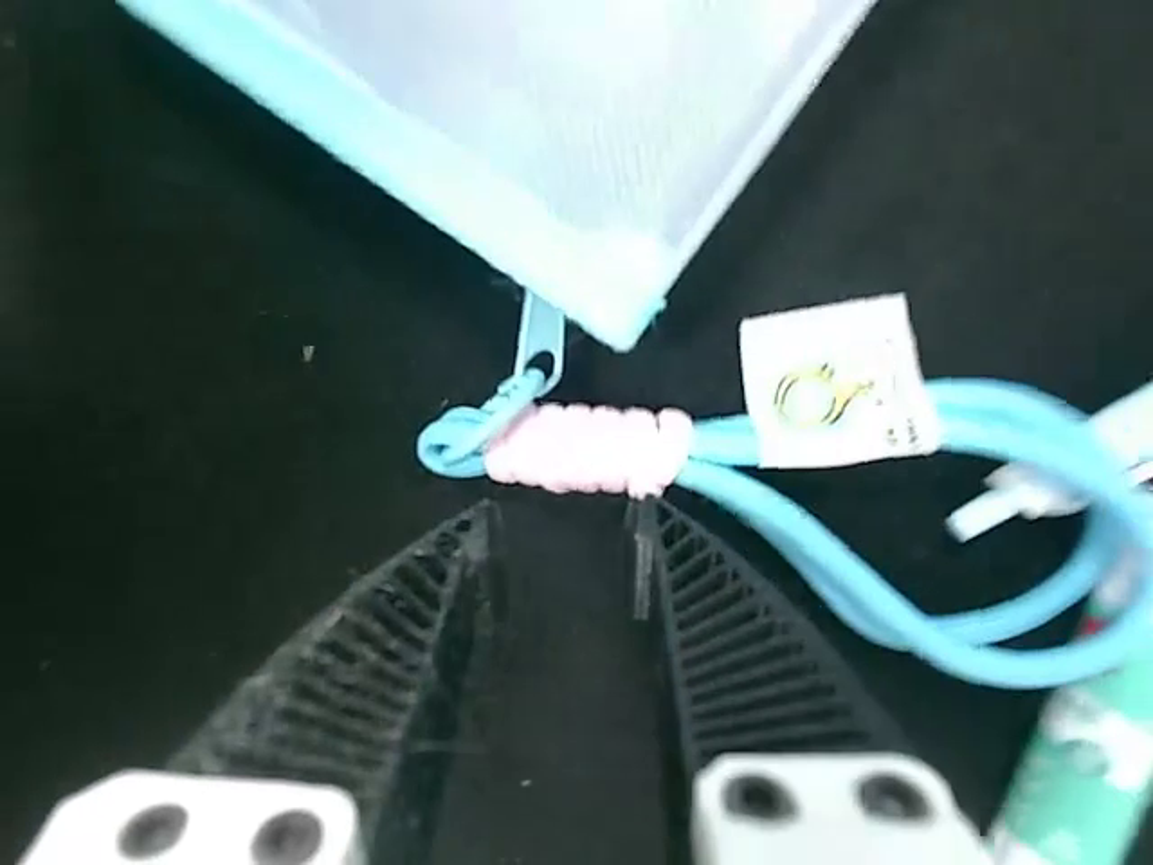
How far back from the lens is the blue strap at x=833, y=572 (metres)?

approximately 0.144 m

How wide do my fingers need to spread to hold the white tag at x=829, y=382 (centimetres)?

approximately 3.1 cm

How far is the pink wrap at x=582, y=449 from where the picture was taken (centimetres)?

approximately 14.3 cm

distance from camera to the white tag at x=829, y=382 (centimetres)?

approximately 14.7 cm

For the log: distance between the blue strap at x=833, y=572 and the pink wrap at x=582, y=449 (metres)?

approximately 0.049 m

